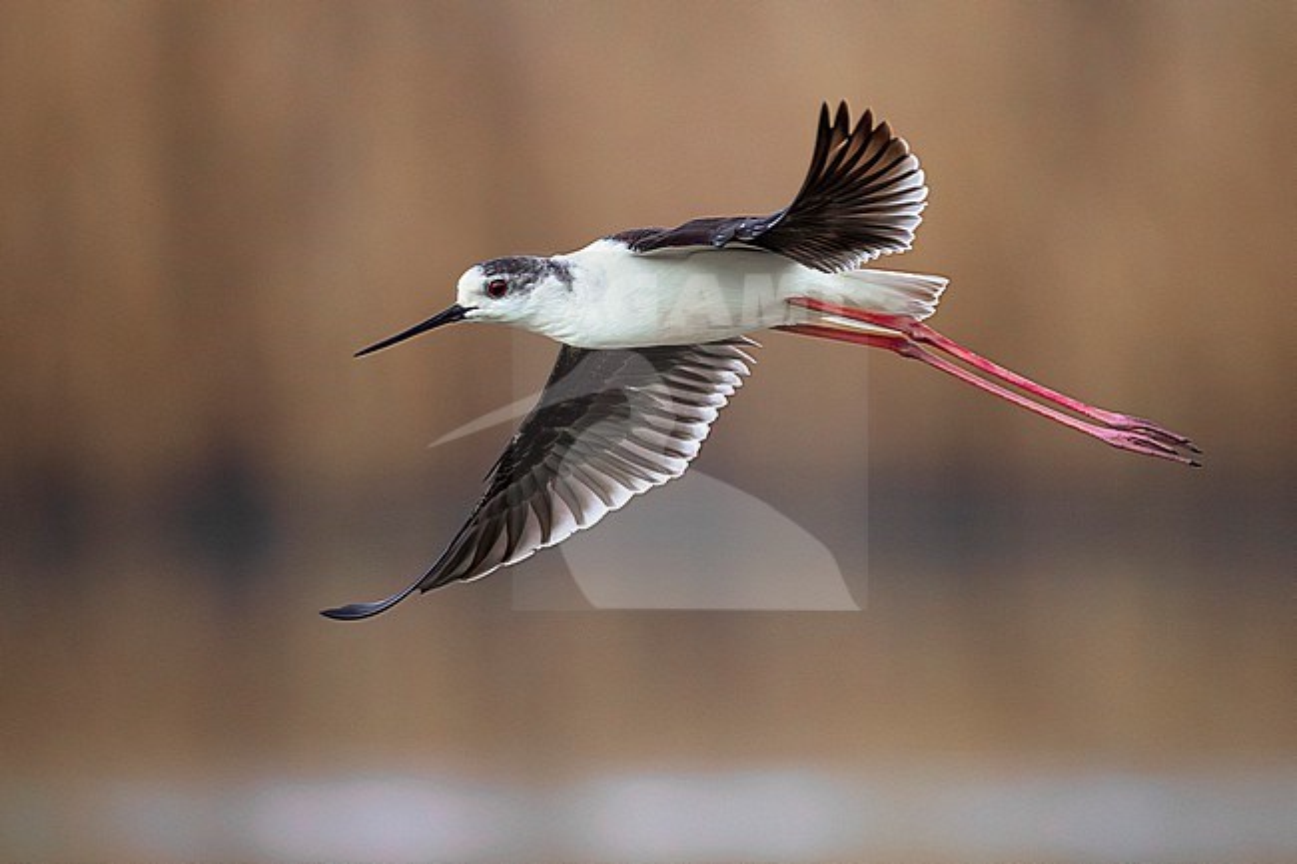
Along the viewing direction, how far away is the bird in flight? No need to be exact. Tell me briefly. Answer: About 176 centimeters from the camera.
